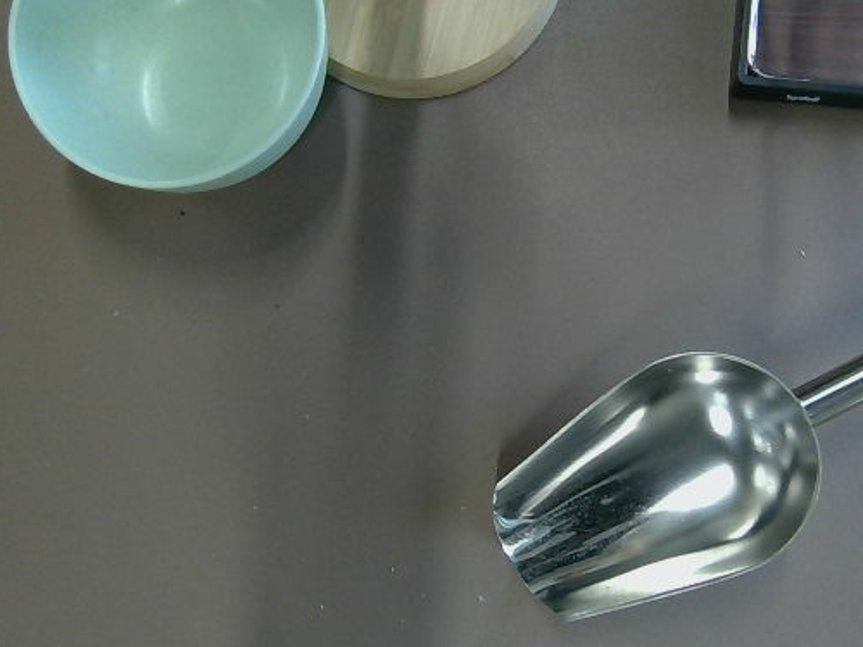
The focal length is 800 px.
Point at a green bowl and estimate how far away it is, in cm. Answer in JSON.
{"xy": [159, 66], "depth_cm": 38.3}
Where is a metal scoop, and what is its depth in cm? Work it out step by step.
Pixel: (661, 482)
Endpoints: (735, 357), (793, 536)
Size in the image = √((793 - 735)² + (536 - 357)²) = 188 px
Real size ≈ 8.0 cm
Distance = focal length × real size / size in the image = 800 × 8.0 / 188 = 34.0 cm
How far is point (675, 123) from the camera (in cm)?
38.7
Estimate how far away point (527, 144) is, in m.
0.388
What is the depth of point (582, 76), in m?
0.389
